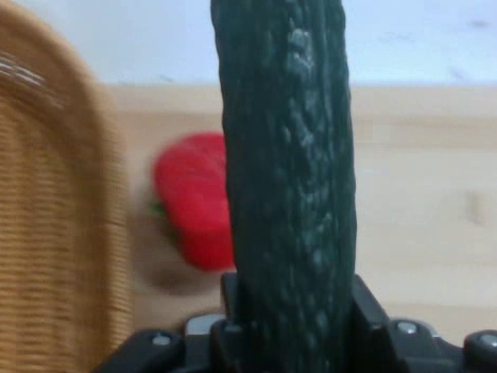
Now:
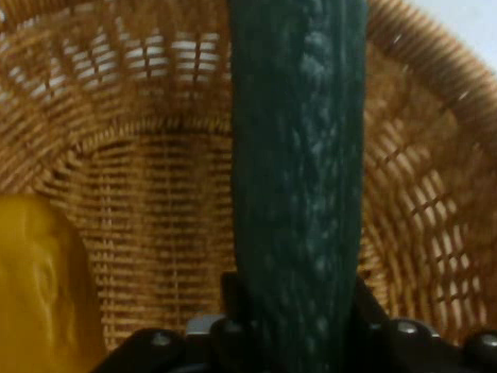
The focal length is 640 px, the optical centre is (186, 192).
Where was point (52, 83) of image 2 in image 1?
out of view
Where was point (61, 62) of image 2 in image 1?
out of view
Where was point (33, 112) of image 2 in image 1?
out of view
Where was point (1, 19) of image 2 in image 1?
out of view
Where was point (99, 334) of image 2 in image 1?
out of view
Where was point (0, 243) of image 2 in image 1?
out of view
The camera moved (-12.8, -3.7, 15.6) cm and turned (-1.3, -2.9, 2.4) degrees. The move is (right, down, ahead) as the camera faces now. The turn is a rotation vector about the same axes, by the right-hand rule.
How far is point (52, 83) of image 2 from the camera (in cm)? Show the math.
In image 1: out of view, so can't triangulate
Estimated depth ≈ 26.8 cm
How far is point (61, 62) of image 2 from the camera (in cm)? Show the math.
In image 1: out of view, so can't triangulate
Estimated depth ≈ 26.2 cm
